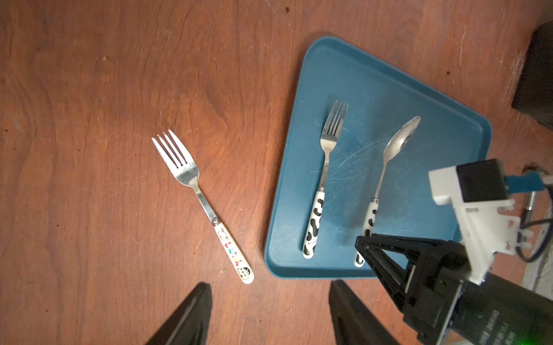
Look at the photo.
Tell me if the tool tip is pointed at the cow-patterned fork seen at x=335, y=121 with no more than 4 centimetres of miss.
No
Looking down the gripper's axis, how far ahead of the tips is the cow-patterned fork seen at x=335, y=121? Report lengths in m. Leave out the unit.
0.170
